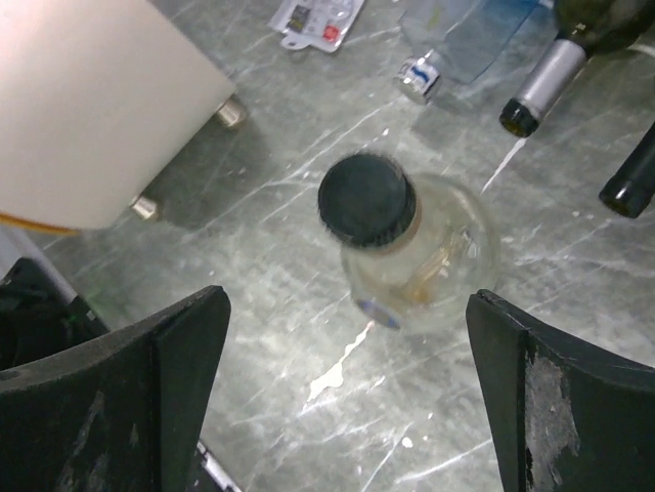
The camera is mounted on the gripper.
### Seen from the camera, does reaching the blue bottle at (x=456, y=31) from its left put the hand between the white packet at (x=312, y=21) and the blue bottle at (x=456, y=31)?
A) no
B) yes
B)

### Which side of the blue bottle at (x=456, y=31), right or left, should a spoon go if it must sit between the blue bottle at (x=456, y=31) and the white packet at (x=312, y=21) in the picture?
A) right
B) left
B)

